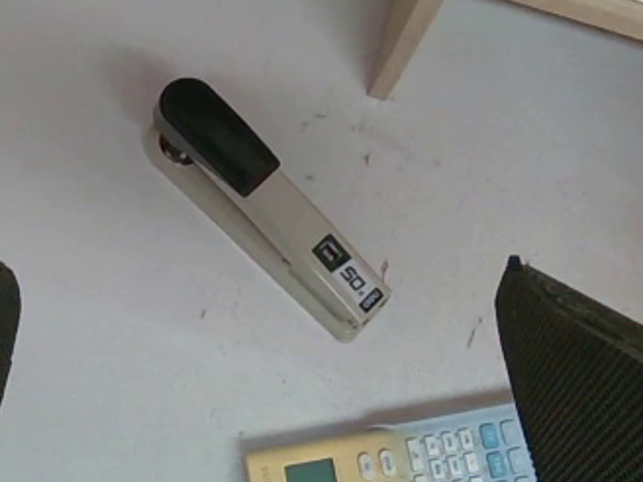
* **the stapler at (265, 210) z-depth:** 36.0 centimeters
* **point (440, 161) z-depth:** 43.7 centimeters
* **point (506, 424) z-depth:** 38.2 centimeters
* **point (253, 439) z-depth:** 37.3 centimeters
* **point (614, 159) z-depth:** 45.9 centimeters
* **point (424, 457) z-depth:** 37.0 centimeters
